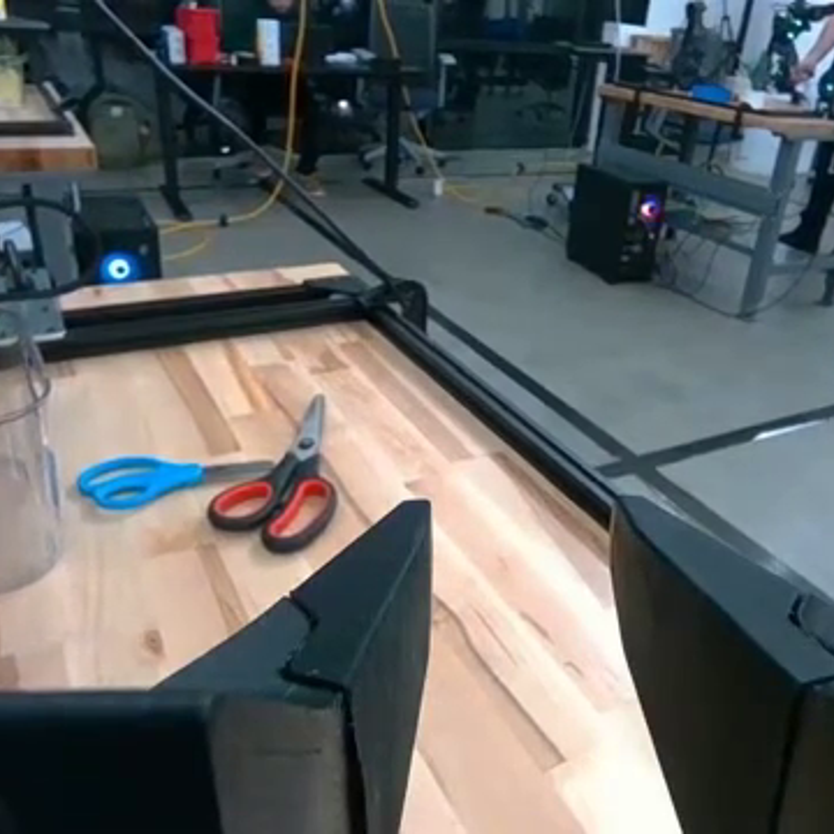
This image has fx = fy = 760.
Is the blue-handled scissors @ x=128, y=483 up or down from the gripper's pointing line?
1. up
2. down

2

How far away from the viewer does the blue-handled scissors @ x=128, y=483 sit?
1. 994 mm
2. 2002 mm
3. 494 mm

3

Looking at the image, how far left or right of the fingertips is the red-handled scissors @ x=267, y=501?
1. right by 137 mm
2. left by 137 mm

2

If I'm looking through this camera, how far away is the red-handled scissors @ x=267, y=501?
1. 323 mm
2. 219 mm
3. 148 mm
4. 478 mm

4

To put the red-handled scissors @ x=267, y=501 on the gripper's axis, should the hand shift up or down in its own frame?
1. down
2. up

1

